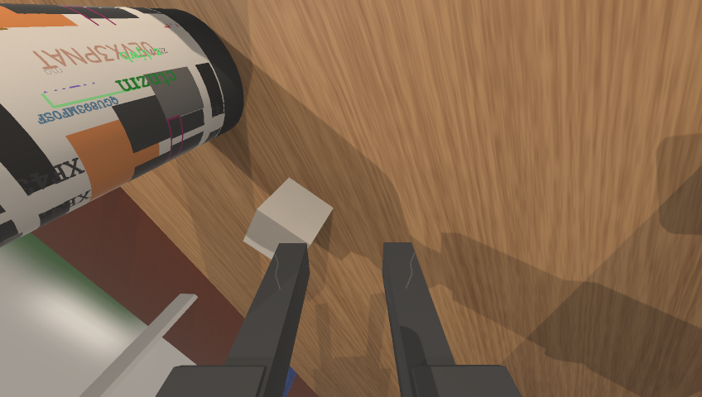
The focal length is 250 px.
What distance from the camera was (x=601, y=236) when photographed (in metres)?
0.116

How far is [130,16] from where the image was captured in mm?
93

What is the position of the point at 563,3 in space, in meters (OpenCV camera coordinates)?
(0.067, -0.062, 0.079)

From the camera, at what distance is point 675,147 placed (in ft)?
0.295

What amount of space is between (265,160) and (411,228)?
0.099m

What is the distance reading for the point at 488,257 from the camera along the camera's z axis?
144 mm

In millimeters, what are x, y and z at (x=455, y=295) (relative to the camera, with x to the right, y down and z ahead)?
(71, 66, 170)

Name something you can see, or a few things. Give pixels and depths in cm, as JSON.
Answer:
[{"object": "cube", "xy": [286, 218], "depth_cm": 13.6}]

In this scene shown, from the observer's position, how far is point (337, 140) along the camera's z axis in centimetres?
13.1

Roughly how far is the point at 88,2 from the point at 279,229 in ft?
0.511

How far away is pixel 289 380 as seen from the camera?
2.323 m

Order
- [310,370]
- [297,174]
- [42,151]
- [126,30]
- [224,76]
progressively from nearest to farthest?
[42,151]
[126,30]
[224,76]
[297,174]
[310,370]

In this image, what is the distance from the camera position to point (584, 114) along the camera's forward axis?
9.3cm

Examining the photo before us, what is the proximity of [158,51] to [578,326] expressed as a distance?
0.256 meters

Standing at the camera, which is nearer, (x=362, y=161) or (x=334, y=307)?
(x=362, y=161)

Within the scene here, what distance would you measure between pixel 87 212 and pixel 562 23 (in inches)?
117.00

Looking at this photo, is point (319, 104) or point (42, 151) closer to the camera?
point (42, 151)

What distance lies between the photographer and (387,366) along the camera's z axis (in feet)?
0.871
